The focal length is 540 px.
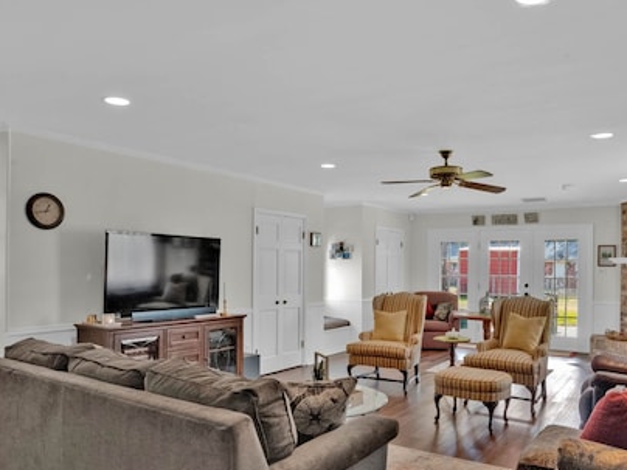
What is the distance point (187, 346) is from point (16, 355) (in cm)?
218

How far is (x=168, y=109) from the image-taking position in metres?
3.75

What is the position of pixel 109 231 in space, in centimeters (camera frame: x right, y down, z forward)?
(-169, -2, 471)

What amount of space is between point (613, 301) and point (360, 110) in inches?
246

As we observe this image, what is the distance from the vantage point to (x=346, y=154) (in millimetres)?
4962

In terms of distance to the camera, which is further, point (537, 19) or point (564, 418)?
point (564, 418)

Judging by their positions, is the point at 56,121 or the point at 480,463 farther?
the point at 56,121

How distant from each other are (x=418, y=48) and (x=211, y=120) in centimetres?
186

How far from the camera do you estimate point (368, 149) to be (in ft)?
15.5

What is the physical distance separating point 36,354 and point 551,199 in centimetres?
688

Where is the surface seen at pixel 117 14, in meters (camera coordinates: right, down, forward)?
(-0.80, -0.91, 2.38)

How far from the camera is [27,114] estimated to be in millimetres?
3991

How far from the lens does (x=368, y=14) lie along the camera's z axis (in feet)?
7.39

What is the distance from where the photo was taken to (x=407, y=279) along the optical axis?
32.5 ft

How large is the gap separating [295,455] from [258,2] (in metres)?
1.77

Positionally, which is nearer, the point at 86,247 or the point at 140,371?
the point at 140,371

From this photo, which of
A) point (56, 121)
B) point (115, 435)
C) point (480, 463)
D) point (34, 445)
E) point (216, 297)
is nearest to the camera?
point (115, 435)

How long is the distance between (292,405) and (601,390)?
2.49 meters

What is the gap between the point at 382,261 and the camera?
356 inches

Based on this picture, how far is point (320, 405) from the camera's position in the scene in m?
2.25

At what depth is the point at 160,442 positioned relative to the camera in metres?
1.92

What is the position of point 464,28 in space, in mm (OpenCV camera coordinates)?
(664, -897, 2330)

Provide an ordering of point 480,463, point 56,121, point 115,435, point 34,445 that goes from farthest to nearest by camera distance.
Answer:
point 56,121 > point 480,463 > point 34,445 > point 115,435
